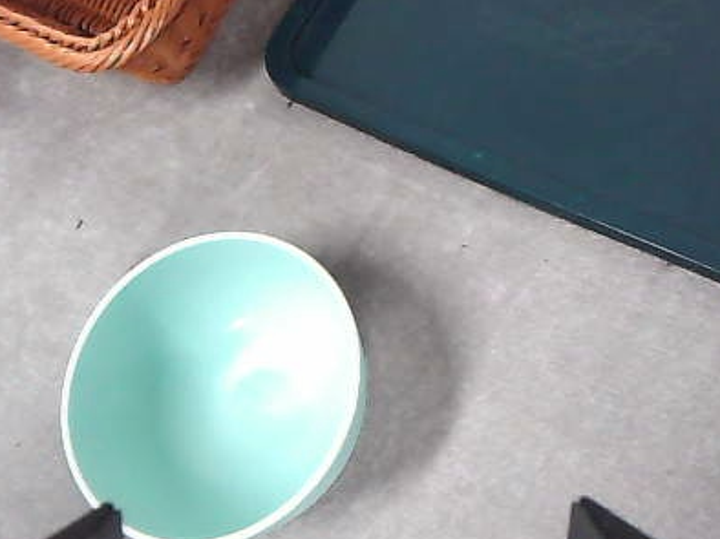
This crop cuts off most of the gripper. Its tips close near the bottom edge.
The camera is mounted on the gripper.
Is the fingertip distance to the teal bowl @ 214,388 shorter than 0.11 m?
no

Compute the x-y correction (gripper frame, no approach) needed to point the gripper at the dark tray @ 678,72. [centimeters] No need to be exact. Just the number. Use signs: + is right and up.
+14, +5

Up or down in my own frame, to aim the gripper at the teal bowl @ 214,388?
down

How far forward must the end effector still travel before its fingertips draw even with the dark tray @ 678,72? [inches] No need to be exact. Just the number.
10

